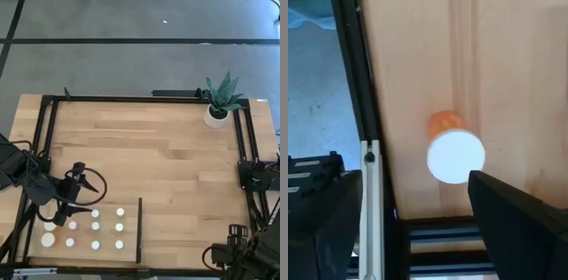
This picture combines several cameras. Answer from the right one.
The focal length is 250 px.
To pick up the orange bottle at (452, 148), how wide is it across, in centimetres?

4.2 centimetres.

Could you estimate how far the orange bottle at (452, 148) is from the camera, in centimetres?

19.5 centimetres.

